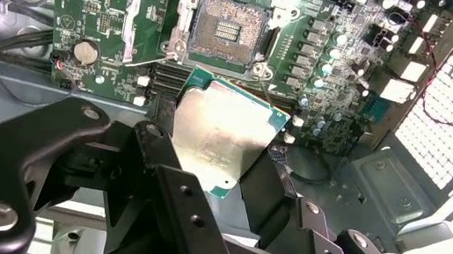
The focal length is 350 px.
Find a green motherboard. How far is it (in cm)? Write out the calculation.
Position in the image: (295, 23)
Endpoints: (54, 50), (410, 50)
Size in the image = 410 - 54 = 356 px
Actual size ~ 30.1 cm
Depth = focal length * actual size / size in the image = 350 * 30.1 / 356 = 29.6 cm
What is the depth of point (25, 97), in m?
0.30
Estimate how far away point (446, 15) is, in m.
0.27
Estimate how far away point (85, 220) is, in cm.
21.6
